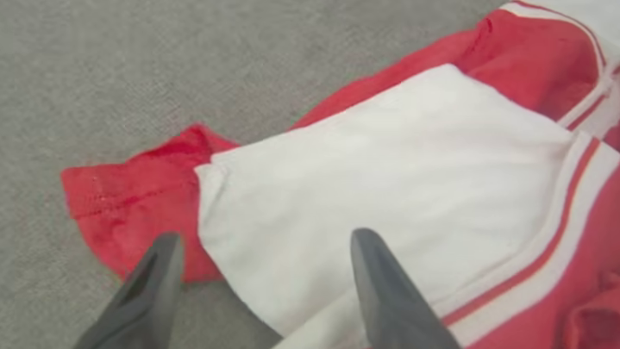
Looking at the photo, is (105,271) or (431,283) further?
(105,271)

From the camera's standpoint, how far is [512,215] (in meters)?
0.144

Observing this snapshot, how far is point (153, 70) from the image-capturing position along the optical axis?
20.7cm

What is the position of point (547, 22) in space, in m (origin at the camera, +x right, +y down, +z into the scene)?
(0.131, -0.084, 0.246)

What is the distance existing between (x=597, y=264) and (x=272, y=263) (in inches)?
4.15

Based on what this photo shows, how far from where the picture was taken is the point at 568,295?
13.0cm

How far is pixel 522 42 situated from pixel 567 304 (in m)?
0.158

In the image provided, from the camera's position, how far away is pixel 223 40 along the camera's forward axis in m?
0.223

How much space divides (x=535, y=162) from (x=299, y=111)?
0.102 meters

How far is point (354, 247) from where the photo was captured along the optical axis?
101 mm

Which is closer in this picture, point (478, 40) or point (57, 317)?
point (57, 317)

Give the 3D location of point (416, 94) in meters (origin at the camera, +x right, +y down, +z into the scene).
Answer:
(0.041, -0.031, 0.173)

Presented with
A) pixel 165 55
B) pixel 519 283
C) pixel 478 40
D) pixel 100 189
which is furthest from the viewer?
pixel 478 40

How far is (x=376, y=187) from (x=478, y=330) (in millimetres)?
58

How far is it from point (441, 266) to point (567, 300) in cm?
3.9

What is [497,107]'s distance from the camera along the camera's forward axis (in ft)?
0.550

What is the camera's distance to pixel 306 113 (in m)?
0.206

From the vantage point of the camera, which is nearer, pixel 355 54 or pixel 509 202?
pixel 509 202

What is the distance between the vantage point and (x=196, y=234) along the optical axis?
0.149 m

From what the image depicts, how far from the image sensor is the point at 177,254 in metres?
0.097

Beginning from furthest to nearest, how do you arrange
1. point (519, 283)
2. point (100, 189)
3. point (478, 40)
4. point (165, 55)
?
point (478, 40) → point (165, 55) → point (100, 189) → point (519, 283)

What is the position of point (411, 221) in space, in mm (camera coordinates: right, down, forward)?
(34, 16, 147)

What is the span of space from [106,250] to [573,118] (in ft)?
0.623
